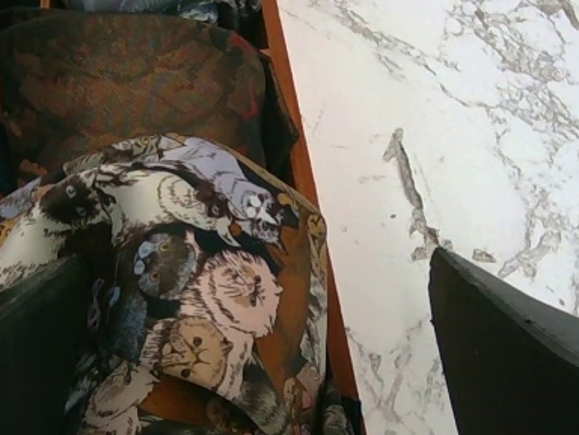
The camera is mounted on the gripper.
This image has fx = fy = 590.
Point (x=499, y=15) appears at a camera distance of 300 millimetres.
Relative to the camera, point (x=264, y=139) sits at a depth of 194 millimetres.
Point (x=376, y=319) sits 223 millimetres from the camera.
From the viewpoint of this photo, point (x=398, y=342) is 220 millimetres away.
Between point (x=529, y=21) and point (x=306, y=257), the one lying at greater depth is point (x=529, y=21).
